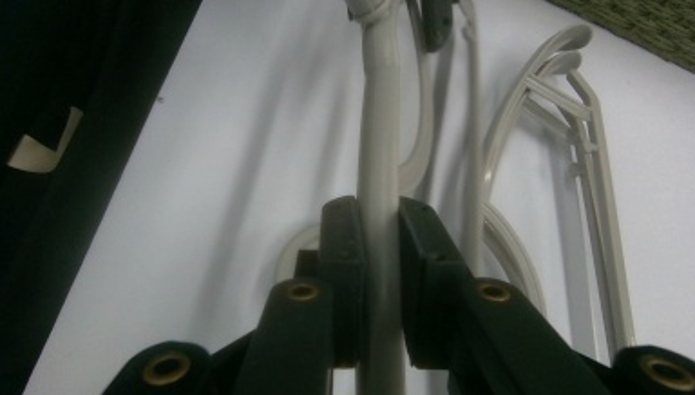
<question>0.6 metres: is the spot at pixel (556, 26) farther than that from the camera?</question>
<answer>No</answer>
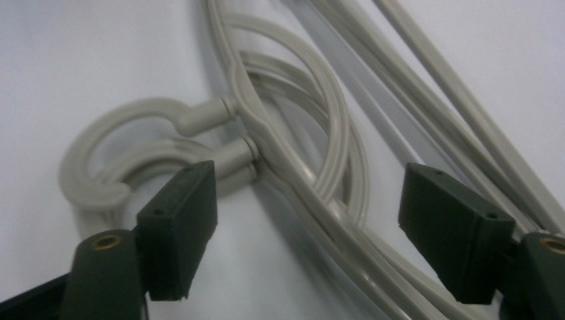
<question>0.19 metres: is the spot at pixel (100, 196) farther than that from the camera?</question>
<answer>No</answer>
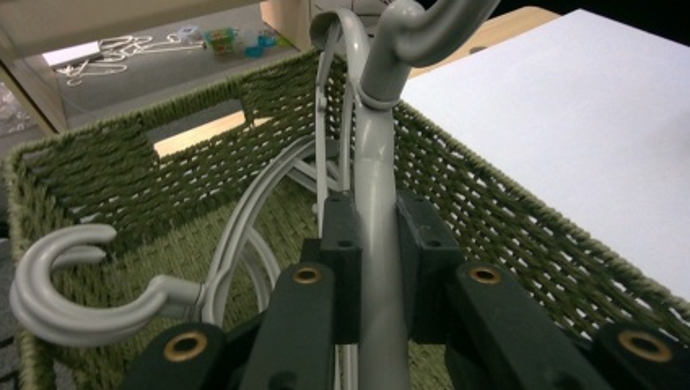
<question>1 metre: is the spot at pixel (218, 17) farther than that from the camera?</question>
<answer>Yes</answer>
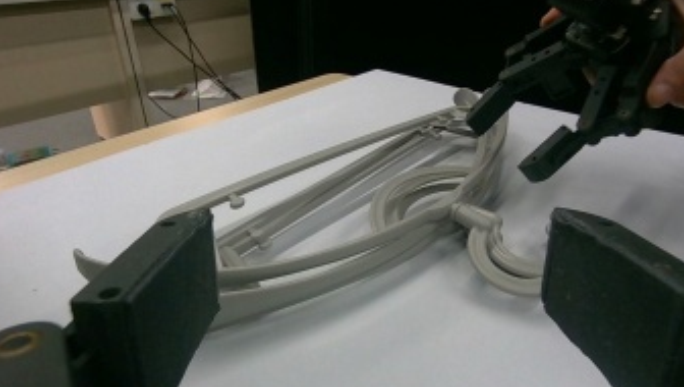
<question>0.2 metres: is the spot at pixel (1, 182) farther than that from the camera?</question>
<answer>Yes</answer>
